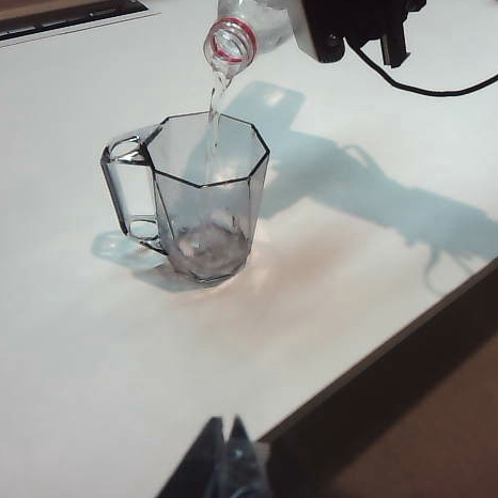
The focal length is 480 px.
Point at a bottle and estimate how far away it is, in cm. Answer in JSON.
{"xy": [238, 32], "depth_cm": 30.1}
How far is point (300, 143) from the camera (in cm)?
49.8
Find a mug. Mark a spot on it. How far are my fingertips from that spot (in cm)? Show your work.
Where the fingertips would meet: pixel (225, 437), depth ≈ 9.5 cm
Mug: pixel (196, 215), depth ≈ 30.9 cm
Ahead = object depth − fingertip depth = 30.9 − 9.5 = 21.4 cm
Right of the fingertips ≈ -4.0 cm
Down from the fingertips ≈ -5.5 cm
Total distance = √(ahead² + right² + down²) = √(21.4² + (-4.0)² + (-5.5)²) = 22.5 cm
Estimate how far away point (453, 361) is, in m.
1.218
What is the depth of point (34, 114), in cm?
49.4
